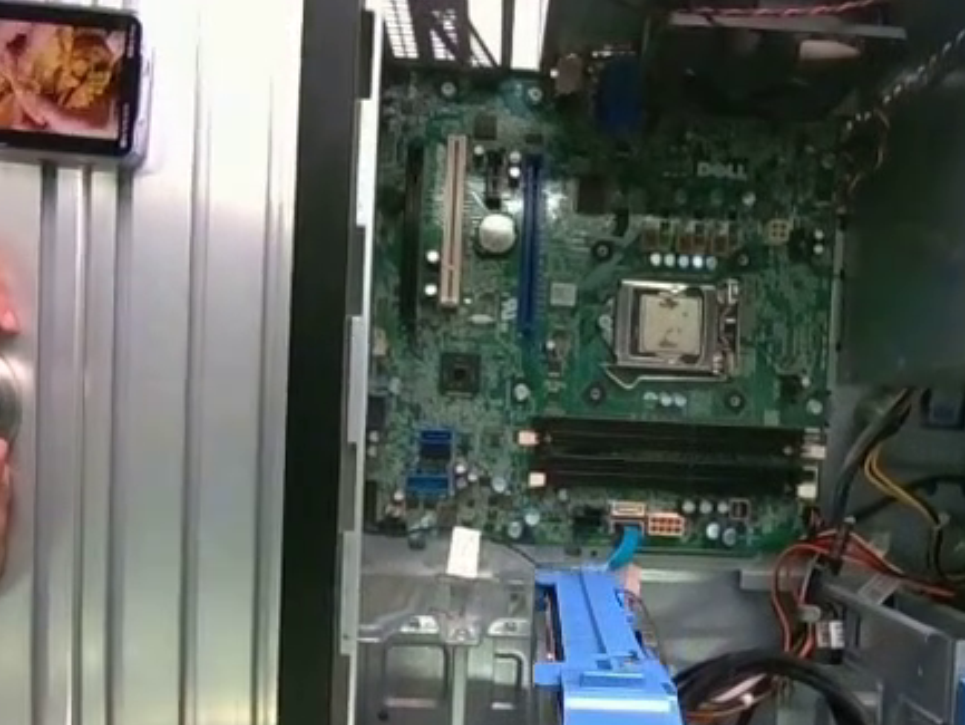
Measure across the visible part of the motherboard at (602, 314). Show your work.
Physical span ≈ 24.8 cm
Endpoints: (592, 548), (613, 60)
Span in the image = √((613 − 592)² + (548 − 60)²) = 488 px
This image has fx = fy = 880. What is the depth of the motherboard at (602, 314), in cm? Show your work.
Distance = focal length × physical span / span in the image = 880 × 24.8 / 488 = 44.7 cm
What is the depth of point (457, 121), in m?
0.461
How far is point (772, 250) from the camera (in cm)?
47.2
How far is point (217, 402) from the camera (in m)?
0.478
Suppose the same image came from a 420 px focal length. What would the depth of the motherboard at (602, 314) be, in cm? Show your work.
Distance = focal length × physical span / span in the image = 420 × 24.8 / 488 = 21.3 cm
